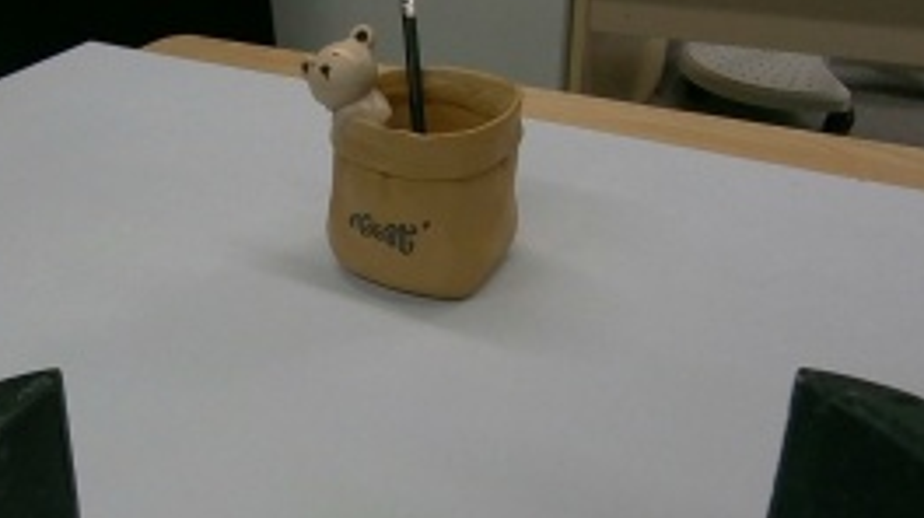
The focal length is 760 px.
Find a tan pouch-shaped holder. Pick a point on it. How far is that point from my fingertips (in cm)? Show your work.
Where the fingertips would meet: pixel (411, 394), depth ≈ 11.2 cm
Tan pouch-shaped holder: pixel (425, 183), depth ≈ 29.4 cm
Forward = object depth - fingertip depth = 29.4 - 11.2 = 18.2 cm
Right of the fingertips ≈ 2.0 cm
Down from the fingertips ≈ -7.1 cm
Total distance = √(forward² + right² + down²) = √(18.2² + 2.0² + (-7.1)²) = 19.6 cm
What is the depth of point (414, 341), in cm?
31.1
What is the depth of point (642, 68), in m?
1.823
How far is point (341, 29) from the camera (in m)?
1.720
